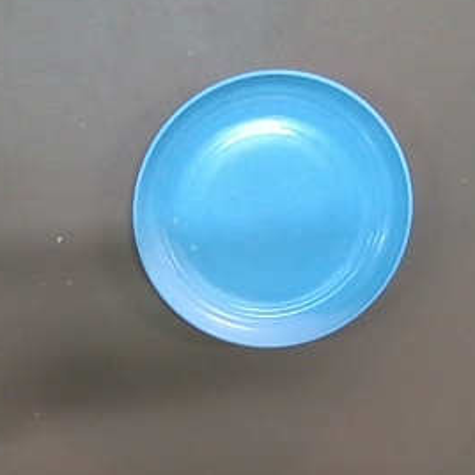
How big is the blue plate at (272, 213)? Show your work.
Actual size ≈ 19.7 cm
Edge pixels: (173, 307), (371, 109)
Apparent size = √((371 − 173)² + (307 − 109)²) = 280 px
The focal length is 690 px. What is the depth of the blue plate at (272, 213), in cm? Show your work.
Distance = focal length × actual size / apparent size = 690 × 19.7 / 280 = 48.5 cm
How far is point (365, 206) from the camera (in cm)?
49.9
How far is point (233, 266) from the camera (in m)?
0.514
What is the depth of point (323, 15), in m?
0.477
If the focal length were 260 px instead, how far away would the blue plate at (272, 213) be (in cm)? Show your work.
Distance = focal length × actual size / apparent size = 260 × 19.7 / 280 = 18.3 cm
